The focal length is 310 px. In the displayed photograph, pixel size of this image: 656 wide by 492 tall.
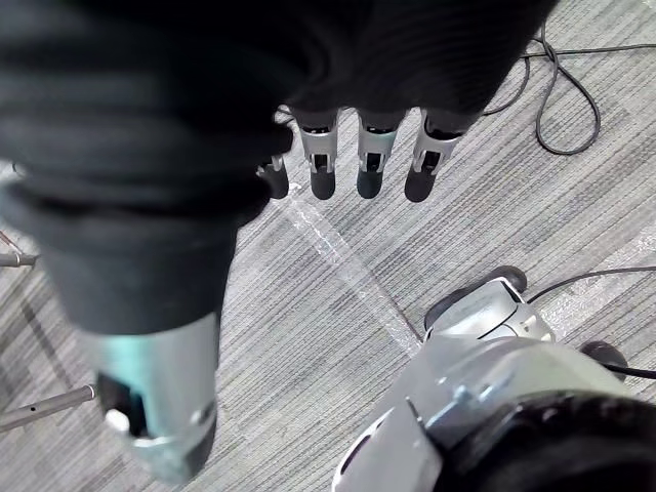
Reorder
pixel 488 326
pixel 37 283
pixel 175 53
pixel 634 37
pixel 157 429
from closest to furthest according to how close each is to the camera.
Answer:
pixel 175 53
pixel 157 429
pixel 488 326
pixel 634 37
pixel 37 283

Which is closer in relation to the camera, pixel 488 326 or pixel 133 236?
pixel 133 236

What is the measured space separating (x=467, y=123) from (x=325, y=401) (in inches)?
23.41

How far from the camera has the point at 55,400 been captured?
0.637 metres

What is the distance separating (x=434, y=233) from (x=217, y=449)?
24.83 inches

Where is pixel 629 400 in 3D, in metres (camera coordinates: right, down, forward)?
(0.086, 0.039, 0.084)

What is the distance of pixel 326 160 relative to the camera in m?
0.165

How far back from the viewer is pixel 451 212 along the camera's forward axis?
0.548 metres

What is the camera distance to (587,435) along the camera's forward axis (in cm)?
8.1

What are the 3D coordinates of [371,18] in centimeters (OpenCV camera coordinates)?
(1.0, -4.5, 5.9)

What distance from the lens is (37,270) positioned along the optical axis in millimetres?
824

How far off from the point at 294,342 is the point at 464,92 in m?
0.586

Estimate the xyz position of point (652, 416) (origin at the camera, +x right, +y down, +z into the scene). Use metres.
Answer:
(0.089, 0.042, 0.080)

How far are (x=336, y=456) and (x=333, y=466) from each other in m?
0.022

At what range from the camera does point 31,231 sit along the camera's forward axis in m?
0.050

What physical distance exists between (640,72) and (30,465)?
159.6 centimetres

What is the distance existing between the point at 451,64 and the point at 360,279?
1.711 feet

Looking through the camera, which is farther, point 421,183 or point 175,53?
point 421,183

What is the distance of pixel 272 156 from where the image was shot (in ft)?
0.201

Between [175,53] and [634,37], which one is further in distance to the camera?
[634,37]

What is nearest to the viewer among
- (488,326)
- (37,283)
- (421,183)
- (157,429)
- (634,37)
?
(157,429)

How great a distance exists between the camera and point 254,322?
0.643 m

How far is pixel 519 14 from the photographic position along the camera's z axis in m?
0.061
